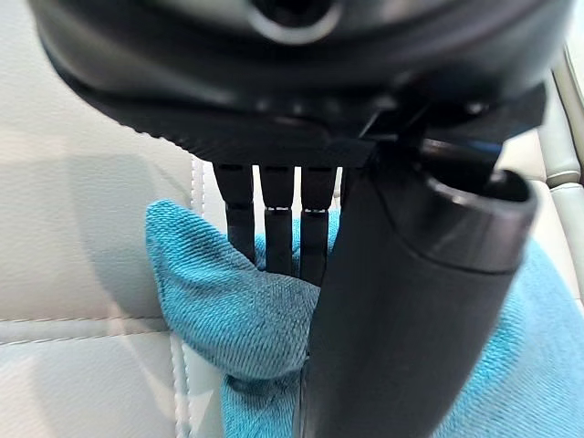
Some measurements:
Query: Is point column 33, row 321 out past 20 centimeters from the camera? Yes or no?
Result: No
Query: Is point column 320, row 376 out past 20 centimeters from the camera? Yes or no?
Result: No
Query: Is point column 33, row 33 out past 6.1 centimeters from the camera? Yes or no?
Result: Yes
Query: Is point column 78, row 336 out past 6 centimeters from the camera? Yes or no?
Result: Yes
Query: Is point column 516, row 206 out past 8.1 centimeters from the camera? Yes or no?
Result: No
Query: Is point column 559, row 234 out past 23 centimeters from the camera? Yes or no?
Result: Yes
